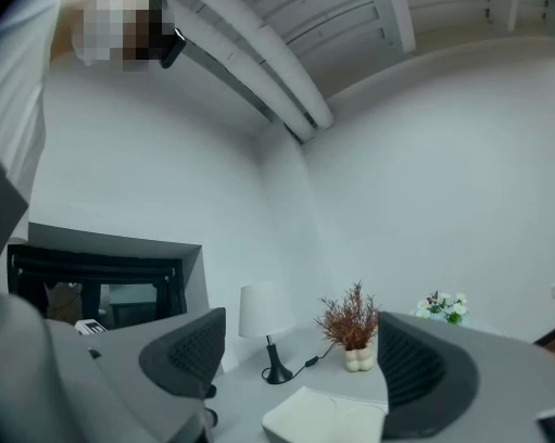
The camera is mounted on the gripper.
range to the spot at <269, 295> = 50.6 cm
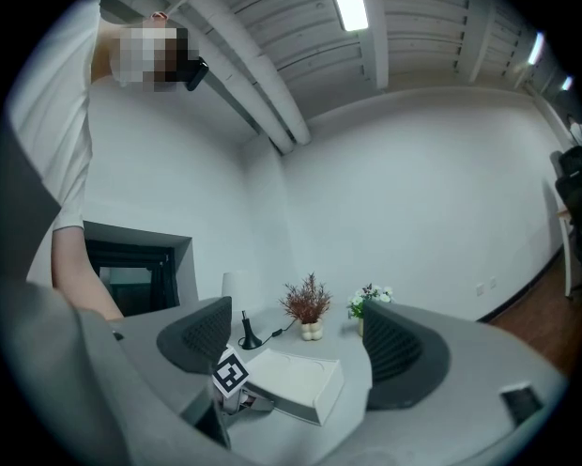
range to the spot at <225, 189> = 115.0 cm
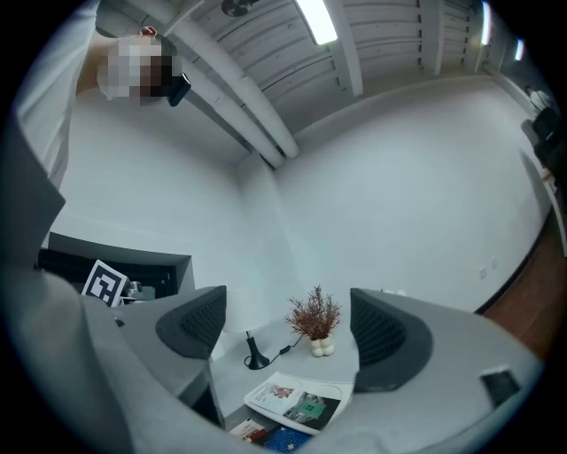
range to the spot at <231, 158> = 152.8 cm
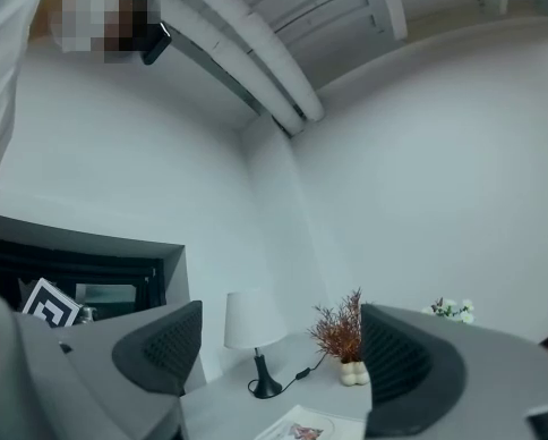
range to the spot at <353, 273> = 104.1 cm
